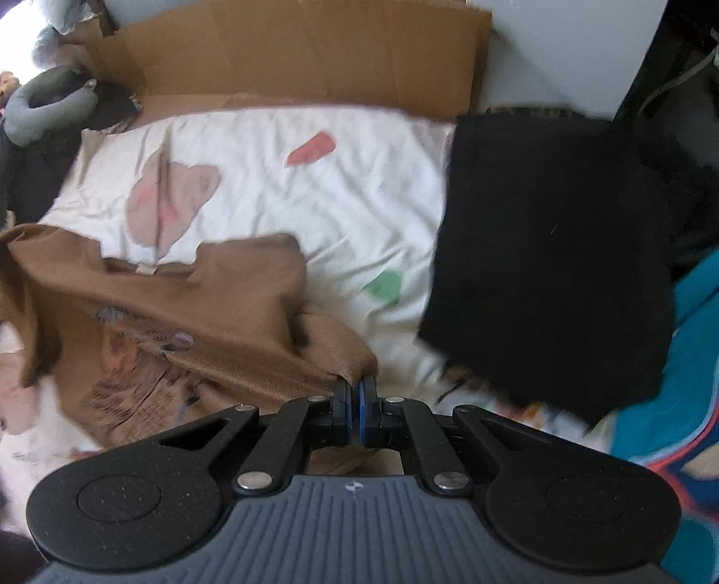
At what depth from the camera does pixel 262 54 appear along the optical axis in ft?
1.373

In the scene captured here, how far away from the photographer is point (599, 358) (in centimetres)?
24.9

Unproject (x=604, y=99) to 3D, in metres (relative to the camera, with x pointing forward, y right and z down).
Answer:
(0.268, 0.306, -0.255)

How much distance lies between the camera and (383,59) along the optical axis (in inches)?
13.84

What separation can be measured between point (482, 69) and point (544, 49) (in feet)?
0.286

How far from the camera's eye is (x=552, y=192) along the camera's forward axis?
263 millimetres

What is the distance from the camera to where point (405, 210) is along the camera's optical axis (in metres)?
0.382

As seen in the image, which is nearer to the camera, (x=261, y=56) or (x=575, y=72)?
(x=575, y=72)

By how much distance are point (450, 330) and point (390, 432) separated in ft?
0.675

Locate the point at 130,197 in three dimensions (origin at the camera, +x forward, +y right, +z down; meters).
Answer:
(0.437, -0.374, -0.177)

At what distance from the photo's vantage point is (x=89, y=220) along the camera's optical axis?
1.432 ft

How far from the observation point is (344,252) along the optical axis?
1.227 feet

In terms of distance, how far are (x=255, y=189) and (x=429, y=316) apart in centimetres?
29.0

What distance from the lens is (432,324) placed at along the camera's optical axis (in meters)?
0.291

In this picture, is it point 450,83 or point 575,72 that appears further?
point 450,83

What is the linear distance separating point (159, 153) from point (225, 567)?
23.68 inches

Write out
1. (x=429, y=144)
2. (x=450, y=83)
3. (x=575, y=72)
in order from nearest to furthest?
(x=575, y=72) < (x=450, y=83) < (x=429, y=144)

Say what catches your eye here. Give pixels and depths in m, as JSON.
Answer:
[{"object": "flat black cloth", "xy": [553, 261], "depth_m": 0.259}]
